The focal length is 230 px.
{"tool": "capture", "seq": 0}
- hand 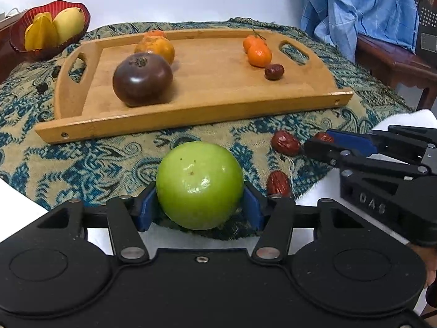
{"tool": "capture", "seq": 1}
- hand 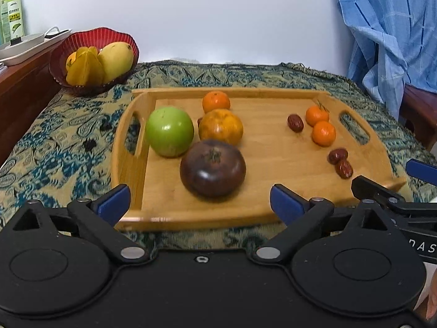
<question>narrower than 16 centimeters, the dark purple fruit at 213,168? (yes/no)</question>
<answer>yes</answer>
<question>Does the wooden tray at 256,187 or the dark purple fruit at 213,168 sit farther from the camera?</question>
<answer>the wooden tray</answer>
